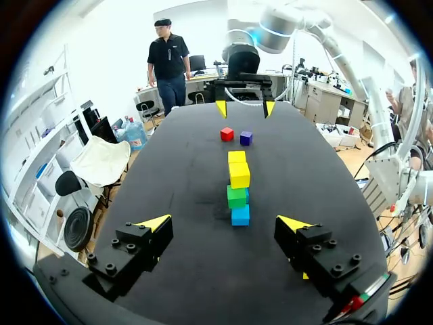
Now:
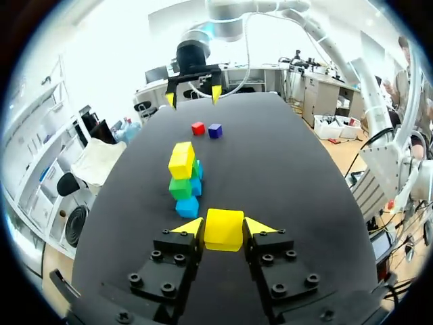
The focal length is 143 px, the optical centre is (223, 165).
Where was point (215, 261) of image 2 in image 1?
[273, 262]
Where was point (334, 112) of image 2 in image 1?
[335, 121]
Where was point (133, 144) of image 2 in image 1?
[151, 146]
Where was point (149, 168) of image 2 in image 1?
[179, 173]
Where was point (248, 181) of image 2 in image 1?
[287, 188]
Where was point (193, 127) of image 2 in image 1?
[224, 133]
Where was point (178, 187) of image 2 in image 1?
[237, 197]
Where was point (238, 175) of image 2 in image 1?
[278, 183]
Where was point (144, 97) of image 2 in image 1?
[146, 97]
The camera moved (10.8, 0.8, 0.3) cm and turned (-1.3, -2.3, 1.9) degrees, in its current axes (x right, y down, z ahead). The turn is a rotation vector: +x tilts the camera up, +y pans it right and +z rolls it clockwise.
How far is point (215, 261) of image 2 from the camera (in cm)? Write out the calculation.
Same point in image 1: (273, 262)
Lens distortion: too large to triangulate
Depth: about 18.5 cm
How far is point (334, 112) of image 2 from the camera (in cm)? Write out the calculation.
Same point in image 1: (335, 121)
Lens distortion: too large to triangulate
Depth: about 151.4 cm
